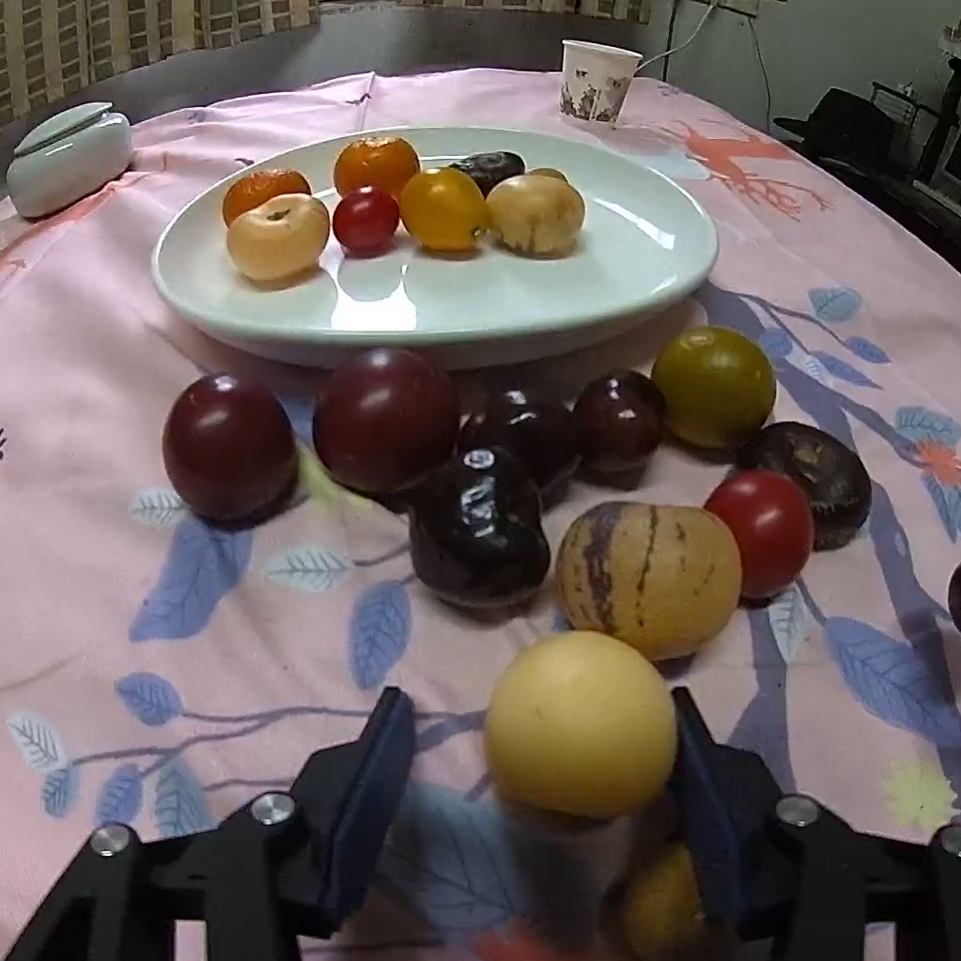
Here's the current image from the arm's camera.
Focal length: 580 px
(1) If the red tomato at (760, 529) and the paper cup were slid sideways until both sat on one line of sight from the camera, which would block the view of the other, the paper cup or the red tomato at (760, 529)?
A) the paper cup B) the red tomato
Solution: B
(2) In a top-to-bottom list of what's in the photo, would the paper cup be placed after the green-yellow fruit at (716, 386)?
A) yes B) no
Solution: B
(3) Suppose the robot picks up the pale yellow round fruit at (581, 725), then the red tomato at (760, 529). Which way does its hand move between the picks, right or left?
A) left B) right
Solution: B
(4) Would the small yellow fruit at (664, 908) get closer to the centre if the camera's view shifted left?
A) no B) yes
Solution: A
(5) Towing the red tomato at (760, 529) and the paper cup away from the lens together, is the paper cup the trailing one?
A) yes B) no
Solution: B
